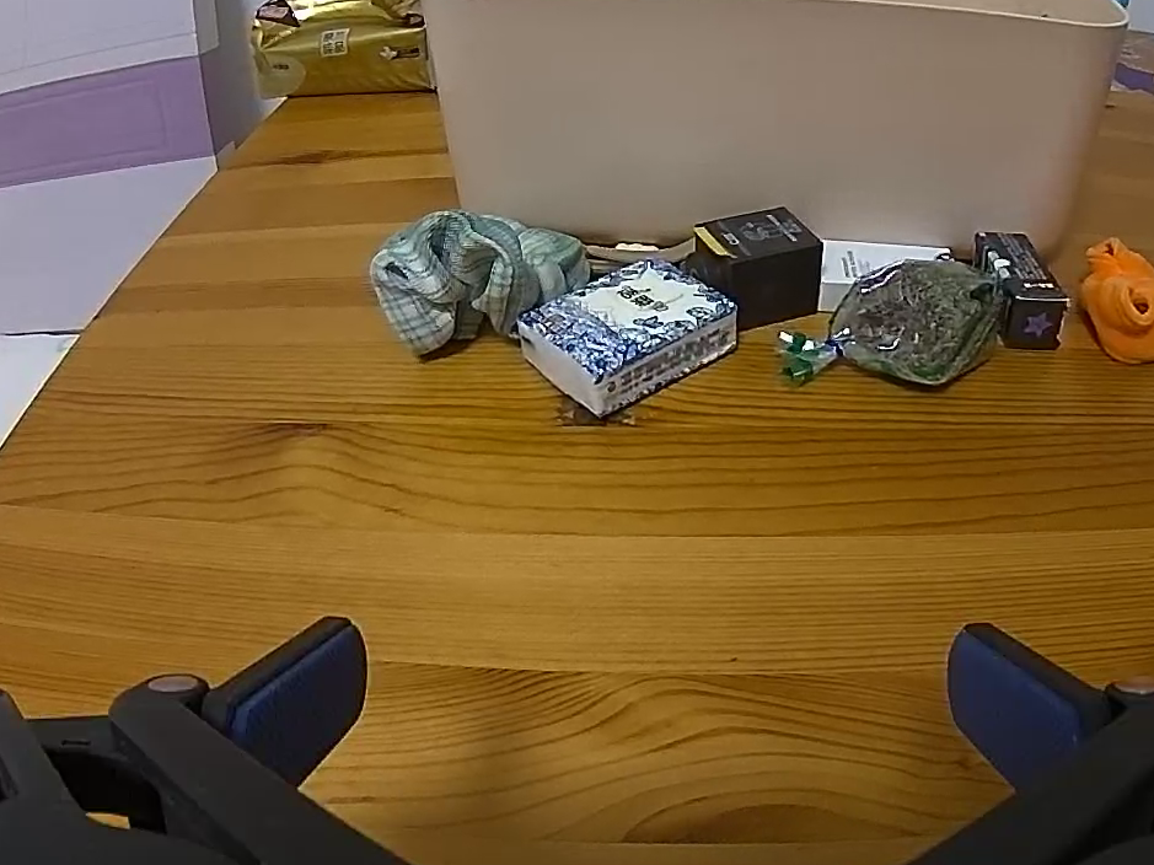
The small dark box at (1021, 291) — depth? 331 mm
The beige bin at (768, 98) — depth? 332 mm
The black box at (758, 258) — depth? 334 mm
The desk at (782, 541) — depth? 270 mm
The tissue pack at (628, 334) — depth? 310 mm
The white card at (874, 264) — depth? 361 mm
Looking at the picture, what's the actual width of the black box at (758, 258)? 46 mm
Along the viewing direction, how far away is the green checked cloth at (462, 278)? 314 mm
